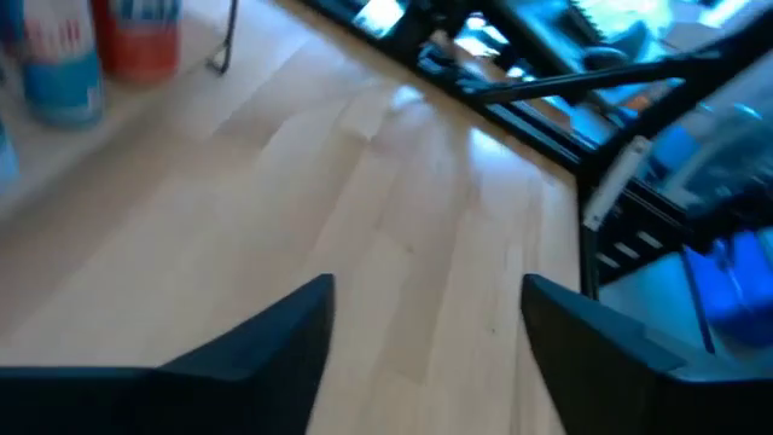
**Question:** What offset, measured in the gripper's frame, separates the fingertips from the red can?
1) right: 7.6 inches; up: 3.7 inches; forward: 8.4 inches 2) right: 7.6 inches; down: 3.7 inches; forward: 8.4 inches 3) left: 7.6 inches; down: 3.7 inches; forward: 8.4 inches 4) left: 7.6 inches; up: 3.7 inches; forward: 8.4 inches
**Answer:** 4) left: 7.6 inches; up: 3.7 inches; forward: 8.4 inches

**Question:** In the end effector's frame, what displacement reaches the shelf board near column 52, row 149?
1) right: 9.7 inches; up: 0.4 inches; forward: 6.8 inches 2) left: 9.7 inches; up: 0.4 inches; forward: 6.8 inches
**Answer:** 2) left: 9.7 inches; up: 0.4 inches; forward: 6.8 inches

